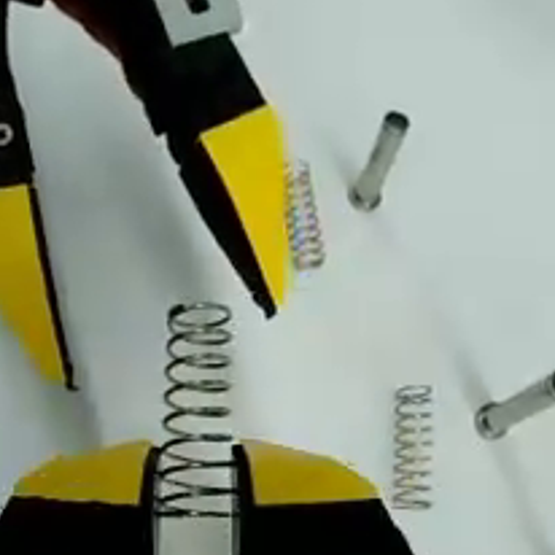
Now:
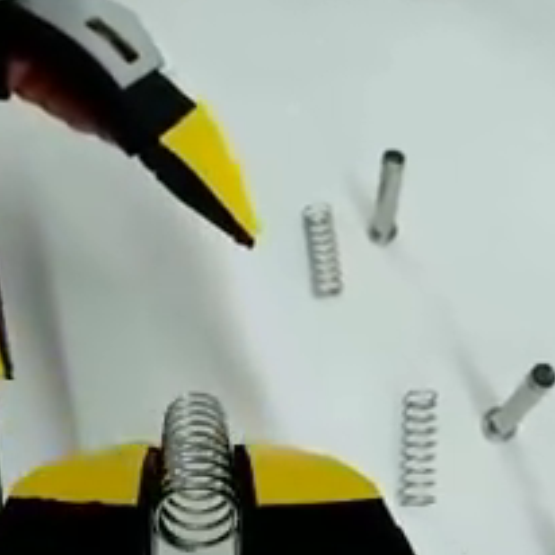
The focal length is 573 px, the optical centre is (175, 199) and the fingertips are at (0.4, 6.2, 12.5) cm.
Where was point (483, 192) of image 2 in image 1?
[472, 164]
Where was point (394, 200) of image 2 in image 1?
[386, 167]
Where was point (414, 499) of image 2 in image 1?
[410, 502]
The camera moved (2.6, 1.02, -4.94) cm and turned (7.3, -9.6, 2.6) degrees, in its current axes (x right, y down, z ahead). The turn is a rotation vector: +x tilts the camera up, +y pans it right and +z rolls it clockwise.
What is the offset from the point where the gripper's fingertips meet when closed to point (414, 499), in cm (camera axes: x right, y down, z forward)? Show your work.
Same point in image 1: (410, 502)
Lens distortion: large, but it has little effect on this depth
Corrected for the turn = (410, 502) rotated by (-7.3, 9.6, -2.6) degrees = (577, 623)
Parallax in x = 577 - 414 = 163 px
Pixels from centre = 577 - 175 = 402 px
Depth = (focal length × move right - pixels from centre × move ahead) / parallax = (573 × 2.6 - 402 × (-4.94)) / 163 = (1489.8 - (-1985.88)) / 163 = 3475.68 / 163 = 21.3 cm
Right of the camera ≈ 10.6 cm
Down from the camera ≈ 13.4 cm
Offset = (right, down, depth) - fingertips = (10.6, 13.4, 21.3) - (0.4, 6.2, 12.5) = (10.2, 7.2, 8.8) cm
Between the fingers? no
